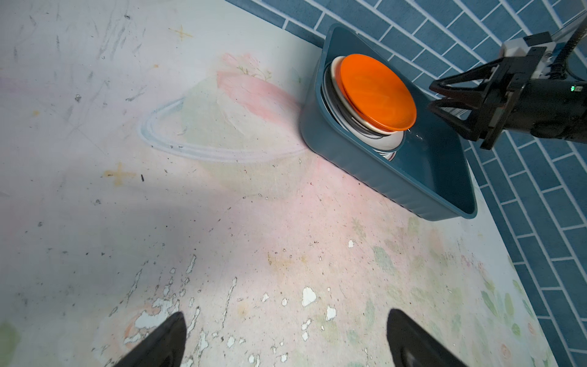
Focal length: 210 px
Could you estimate how far the spot at pixel [525, 207] is from the camera? No need to be exact. Answer: The spot at pixel [525, 207] appears at a camera distance of 56 cm.
is the spot at pixel [127, 54] nearer to camera compared to the spot at pixel [88, 340]
Write 1 for yes and 0 for no. Answer: 0
Is the camera closer to the spot at pixel [249, 242] than to the spot at pixel [78, 272]? Write 1 for yes and 0 for no. Answer: 0
how far away is the spot at pixel [127, 54] from the spot at pixel [249, 242]
No need to be exact. Answer: The distance from the spot at pixel [249, 242] to the spot at pixel [127, 54] is 25 cm.
